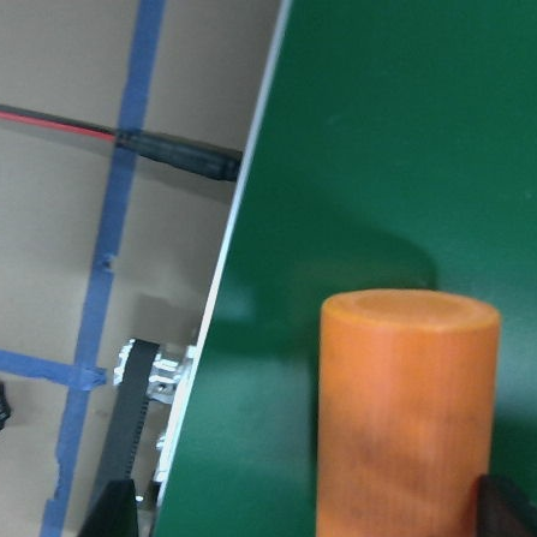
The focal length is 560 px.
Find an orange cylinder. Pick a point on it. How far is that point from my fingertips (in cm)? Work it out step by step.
Where the fingertips would meet: at (302, 490), depth ≈ 16.0 cm
Orange cylinder: at (406, 354), depth ≈ 13.4 cm
Ahead = object depth − fingertip depth = 13.4 − 16.0 = -2.6 cm
Right of the fingertips ≈ 2.3 cm
Down from the fingertips ≈ -4.2 cm
Straight-line distance = √(ahead² + right² + down²) = √((-2.6)² + 2.3² + (-4.2)²) = 5.4 cm
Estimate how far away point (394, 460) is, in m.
0.139
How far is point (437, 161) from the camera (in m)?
0.156
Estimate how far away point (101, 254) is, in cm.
23.5
